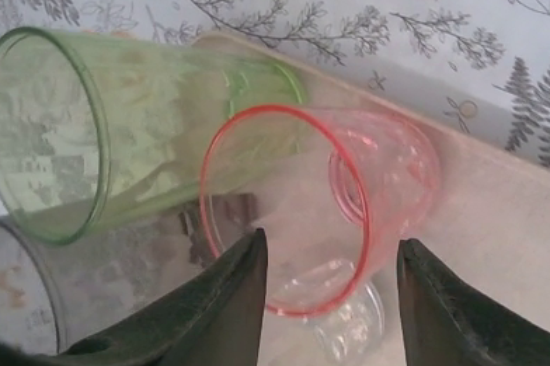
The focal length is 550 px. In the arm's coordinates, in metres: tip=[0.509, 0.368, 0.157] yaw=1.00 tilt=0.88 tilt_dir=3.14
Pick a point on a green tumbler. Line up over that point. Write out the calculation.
Green tumbler: at (100, 125)
Where the gripper would land: (489, 180)
Gap right in the picture ~ -0.087 m
Gap up in the picture ~ 0.030 m
Picture right, in the arm's axes = (cos(yaw), sin(yaw)) = (cos(1.00), sin(1.00)) = (0.540, 0.841)
Picture up, in the arm's axes = (-sin(yaw), cos(yaw)) = (-0.841, 0.540)
Move = gap right * picture right + gap up * picture up = -0.087 * (0.540, 0.841) + 0.030 * (-0.841, 0.540) = (-0.072, -0.057) m
Target = tip + move = (0.509, 0.368) + (-0.072, -0.057) = (0.437, 0.311) m
Distance to move = sqrt((-0.072)**2 + (-0.057)**2) = 0.092 m
Lined up already (within 0.02 m)? 0.092 >= 0.02, so no
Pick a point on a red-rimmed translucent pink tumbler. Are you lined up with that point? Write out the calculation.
Red-rimmed translucent pink tumbler: at (333, 181)
Where the gripper would land: (489, 180)
Gap right in the picture ~ -0.087 m
Gap up in the picture ~ -0.009 m
Picture right, in the arm's axes = (cos(yaw), sin(yaw)) = (cos(1.00), sin(1.00)) = (0.540, 0.841)
Picture up, in the arm's axes = (-sin(yaw), cos(yaw)) = (-0.841, 0.540)
Move = gap right * picture right + gap up * picture up = -0.087 * (0.540, 0.841) + (-0.009) * (-0.841, 0.540) = (-0.039, -0.078) m
Target = tip + move = (0.509, 0.368) + (-0.039, -0.078) = (0.470, 0.290) m
Distance to move = sqrt((-0.039)**2 + (-0.078)**2) = 0.087 m
Lined up (within 0.02 m)? 0.087 >= 0.02, so no
